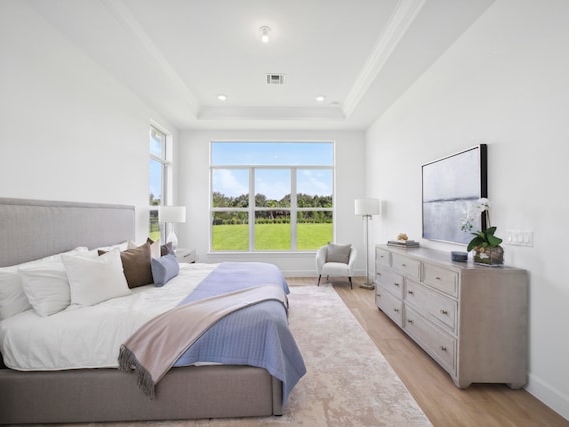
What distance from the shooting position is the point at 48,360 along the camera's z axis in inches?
66.7

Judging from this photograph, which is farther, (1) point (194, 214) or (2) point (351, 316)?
(1) point (194, 214)

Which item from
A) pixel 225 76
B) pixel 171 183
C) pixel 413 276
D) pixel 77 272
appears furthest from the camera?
pixel 171 183

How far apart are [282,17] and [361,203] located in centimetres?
292

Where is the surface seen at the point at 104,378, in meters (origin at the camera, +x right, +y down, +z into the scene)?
(-1.08, 0.99, 1.70)

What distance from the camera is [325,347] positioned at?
2.64 metres

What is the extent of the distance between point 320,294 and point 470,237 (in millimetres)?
2404

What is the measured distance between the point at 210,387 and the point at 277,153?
182 inches

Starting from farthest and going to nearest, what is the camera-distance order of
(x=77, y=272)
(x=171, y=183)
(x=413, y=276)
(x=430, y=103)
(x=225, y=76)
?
(x=171, y=183), (x=225, y=76), (x=430, y=103), (x=413, y=276), (x=77, y=272)

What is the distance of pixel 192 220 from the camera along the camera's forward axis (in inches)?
219

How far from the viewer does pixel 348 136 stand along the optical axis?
18.4ft

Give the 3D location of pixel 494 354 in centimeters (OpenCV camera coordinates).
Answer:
(148, 99, 196)

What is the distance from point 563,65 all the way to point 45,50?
3845mm

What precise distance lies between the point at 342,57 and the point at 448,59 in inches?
44.7

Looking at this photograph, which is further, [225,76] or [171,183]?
[171,183]

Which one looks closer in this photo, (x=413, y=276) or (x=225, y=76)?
(x=413, y=276)

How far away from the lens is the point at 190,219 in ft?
18.2

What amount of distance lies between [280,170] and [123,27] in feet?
11.6

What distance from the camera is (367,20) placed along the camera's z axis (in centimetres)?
266

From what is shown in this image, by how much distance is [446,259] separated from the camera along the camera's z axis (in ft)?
7.99

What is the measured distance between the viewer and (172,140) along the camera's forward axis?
525 cm

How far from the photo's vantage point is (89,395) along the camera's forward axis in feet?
5.60

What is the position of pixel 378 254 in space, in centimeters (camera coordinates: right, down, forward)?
(122, 53, 362)
